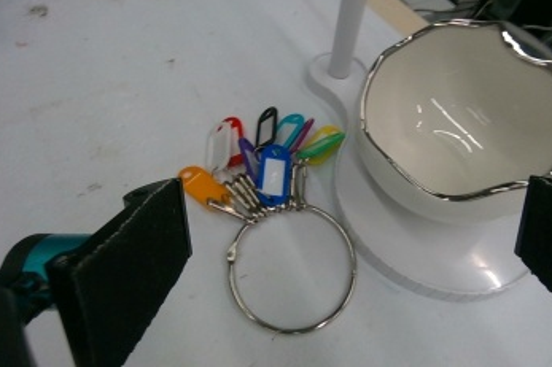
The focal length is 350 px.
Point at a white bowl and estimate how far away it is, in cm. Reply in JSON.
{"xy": [470, 116], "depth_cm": 26.0}
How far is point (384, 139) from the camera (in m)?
0.263
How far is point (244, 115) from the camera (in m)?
0.297
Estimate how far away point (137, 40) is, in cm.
33.9
